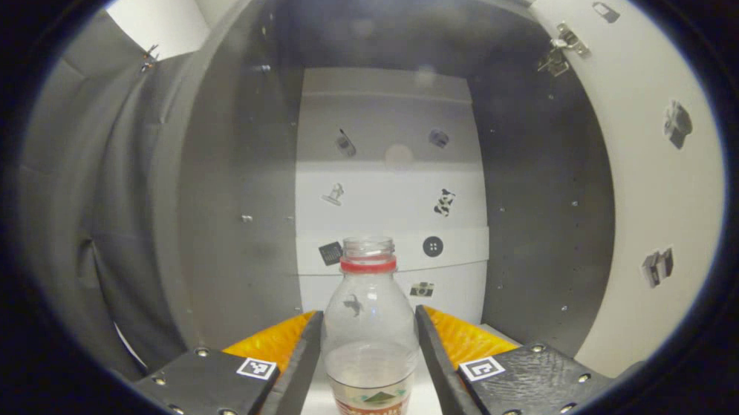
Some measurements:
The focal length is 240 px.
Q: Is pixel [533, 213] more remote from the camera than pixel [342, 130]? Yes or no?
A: No.
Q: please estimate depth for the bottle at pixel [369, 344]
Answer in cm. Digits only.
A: 10.7
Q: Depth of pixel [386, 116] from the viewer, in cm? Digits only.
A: 44.6
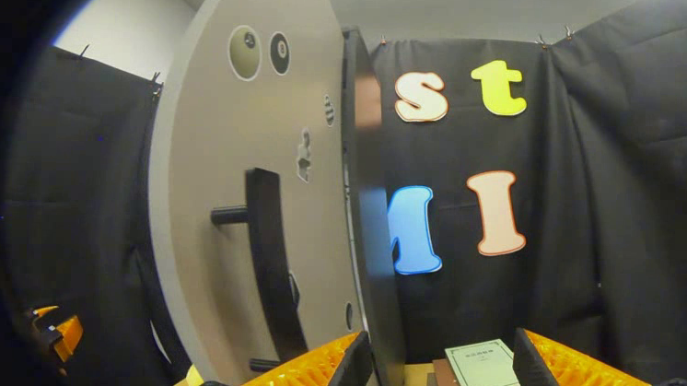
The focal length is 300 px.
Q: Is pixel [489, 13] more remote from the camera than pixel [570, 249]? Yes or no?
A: Yes.
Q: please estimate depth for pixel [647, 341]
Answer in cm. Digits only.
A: 37.1
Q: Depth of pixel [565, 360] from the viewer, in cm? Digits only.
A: 7.4
